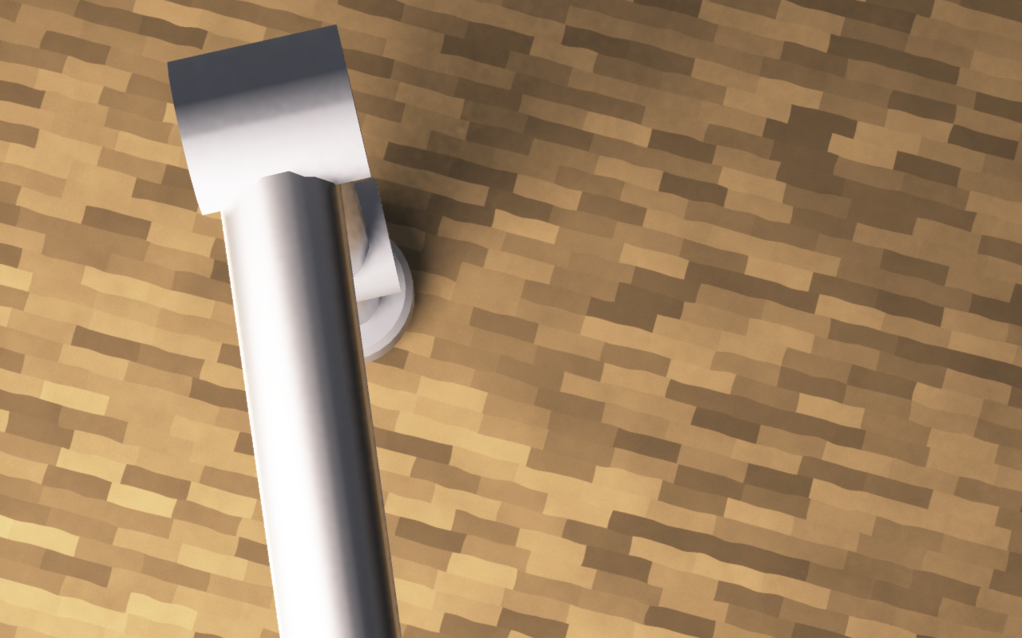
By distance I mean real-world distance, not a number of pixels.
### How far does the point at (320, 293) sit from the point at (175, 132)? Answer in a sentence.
The distance separating the point at (175, 132) and the point at (320, 293) is roughly 2.1 feet.

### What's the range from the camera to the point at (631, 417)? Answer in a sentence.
In camera coordinates, the point at (631, 417) has a depth of 5.9 feet.

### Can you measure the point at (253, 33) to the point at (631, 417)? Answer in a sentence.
The estimated distance from the point at (631, 417) to the point at (253, 33) is 1.0 feet.

